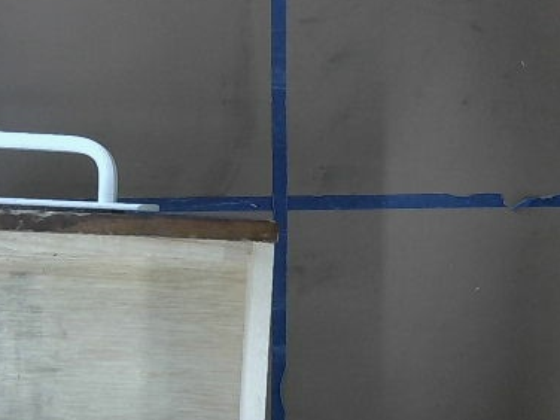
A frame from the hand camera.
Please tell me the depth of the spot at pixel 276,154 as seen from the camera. 46.9 cm.
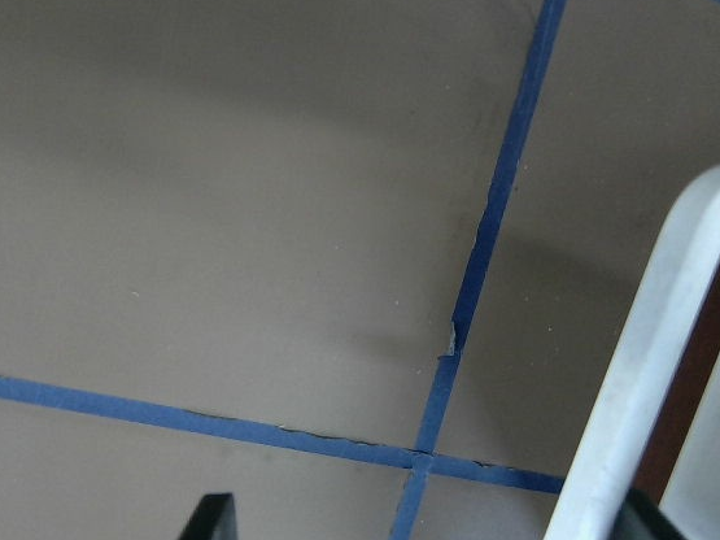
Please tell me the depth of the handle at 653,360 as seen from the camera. 14.0 cm.
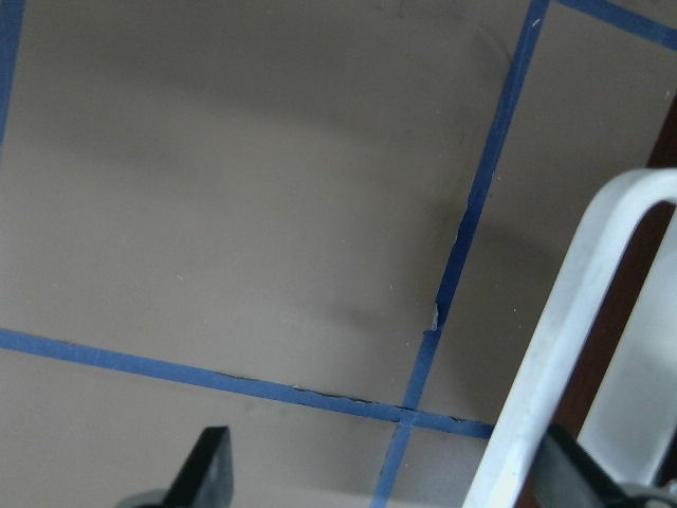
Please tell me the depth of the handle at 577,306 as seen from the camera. 14.6 cm.
